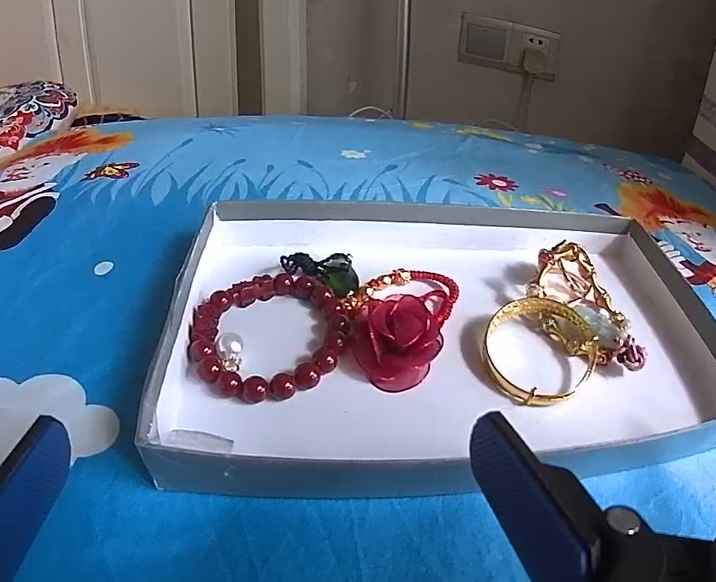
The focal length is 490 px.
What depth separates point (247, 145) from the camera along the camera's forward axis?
41.3 cm

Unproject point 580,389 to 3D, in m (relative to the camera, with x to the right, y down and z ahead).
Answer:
(0.113, 0.049, 0.223)

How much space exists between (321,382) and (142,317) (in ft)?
0.340

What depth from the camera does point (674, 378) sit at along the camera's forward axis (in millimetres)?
231

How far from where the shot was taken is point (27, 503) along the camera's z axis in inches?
2.89

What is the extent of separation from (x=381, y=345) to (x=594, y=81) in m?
0.766

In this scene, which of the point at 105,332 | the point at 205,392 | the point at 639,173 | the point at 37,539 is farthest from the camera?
the point at 639,173

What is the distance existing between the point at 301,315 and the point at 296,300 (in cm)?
1.0

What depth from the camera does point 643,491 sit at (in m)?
0.179

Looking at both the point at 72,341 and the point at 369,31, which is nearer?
the point at 72,341

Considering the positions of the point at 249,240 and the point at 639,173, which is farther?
the point at 639,173

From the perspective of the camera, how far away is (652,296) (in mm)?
283

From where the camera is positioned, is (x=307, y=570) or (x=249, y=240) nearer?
(x=307, y=570)

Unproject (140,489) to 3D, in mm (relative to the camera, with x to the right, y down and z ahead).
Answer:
(-81, 78, 164)

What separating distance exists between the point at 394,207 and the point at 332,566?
0.661ft

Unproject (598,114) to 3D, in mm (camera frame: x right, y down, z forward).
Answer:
(446, -307, 761)

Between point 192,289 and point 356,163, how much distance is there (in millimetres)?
223

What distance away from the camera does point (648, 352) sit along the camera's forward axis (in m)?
0.246

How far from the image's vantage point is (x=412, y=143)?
17.78 inches

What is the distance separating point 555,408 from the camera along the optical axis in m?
0.213

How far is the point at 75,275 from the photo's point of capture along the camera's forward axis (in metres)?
0.260

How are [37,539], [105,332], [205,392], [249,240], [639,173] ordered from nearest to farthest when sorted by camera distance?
[37,539] → [205,392] → [105,332] → [249,240] → [639,173]

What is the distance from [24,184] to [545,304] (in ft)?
1.320
